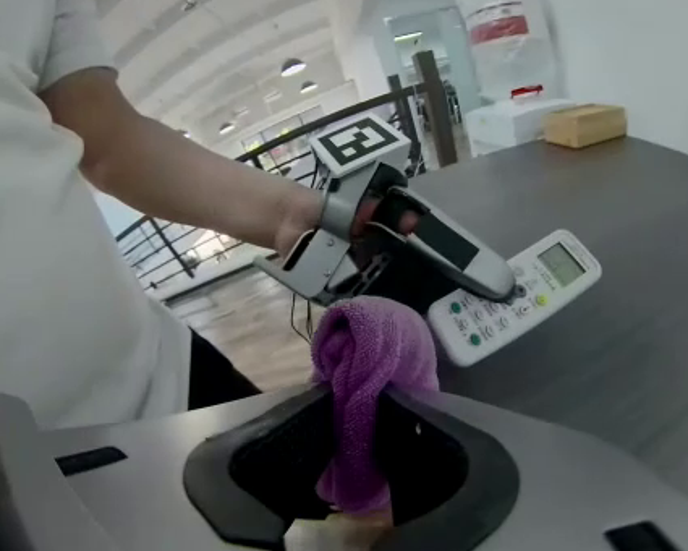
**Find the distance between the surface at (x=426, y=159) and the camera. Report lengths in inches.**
84.3 in

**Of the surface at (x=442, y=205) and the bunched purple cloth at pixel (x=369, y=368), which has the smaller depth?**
The bunched purple cloth at pixel (x=369, y=368)

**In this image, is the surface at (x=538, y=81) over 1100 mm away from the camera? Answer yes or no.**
No

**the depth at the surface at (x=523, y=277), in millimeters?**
135 mm

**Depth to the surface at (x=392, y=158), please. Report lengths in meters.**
0.169 m

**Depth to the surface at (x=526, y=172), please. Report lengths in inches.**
16.1 in

